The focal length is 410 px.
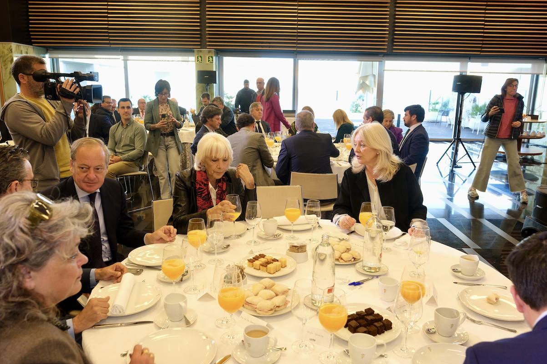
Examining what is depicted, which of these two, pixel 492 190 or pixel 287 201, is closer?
pixel 287 201

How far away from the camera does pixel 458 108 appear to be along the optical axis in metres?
8.34

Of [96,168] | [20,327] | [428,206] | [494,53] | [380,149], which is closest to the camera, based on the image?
[20,327]

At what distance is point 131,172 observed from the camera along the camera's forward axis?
5.85 m

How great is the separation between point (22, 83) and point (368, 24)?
8955 millimetres

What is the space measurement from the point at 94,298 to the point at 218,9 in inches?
391

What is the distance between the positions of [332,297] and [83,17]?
36.3 ft

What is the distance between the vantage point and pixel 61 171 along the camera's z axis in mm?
3584

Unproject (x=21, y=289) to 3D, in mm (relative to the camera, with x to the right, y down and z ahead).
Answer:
(-624, 268, 1029)

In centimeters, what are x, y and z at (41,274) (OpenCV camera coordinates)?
(-59, 24, 106)

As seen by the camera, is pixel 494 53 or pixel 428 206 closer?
pixel 428 206

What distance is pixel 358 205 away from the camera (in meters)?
2.98

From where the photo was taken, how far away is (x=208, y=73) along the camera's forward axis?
9.83 m

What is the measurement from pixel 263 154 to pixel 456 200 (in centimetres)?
362

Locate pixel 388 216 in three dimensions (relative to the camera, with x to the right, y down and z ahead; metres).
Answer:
(0.64, 0.19, 2.25)

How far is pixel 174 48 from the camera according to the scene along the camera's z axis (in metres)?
10.5

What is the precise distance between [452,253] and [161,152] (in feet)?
16.0

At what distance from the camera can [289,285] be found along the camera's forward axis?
5.84 ft

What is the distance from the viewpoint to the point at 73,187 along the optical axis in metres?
2.50

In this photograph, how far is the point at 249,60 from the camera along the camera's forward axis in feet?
36.3

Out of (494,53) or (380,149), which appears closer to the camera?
(380,149)

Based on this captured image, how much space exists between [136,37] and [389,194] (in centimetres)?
936

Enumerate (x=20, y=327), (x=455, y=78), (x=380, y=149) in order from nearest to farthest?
(x=20, y=327) → (x=380, y=149) → (x=455, y=78)
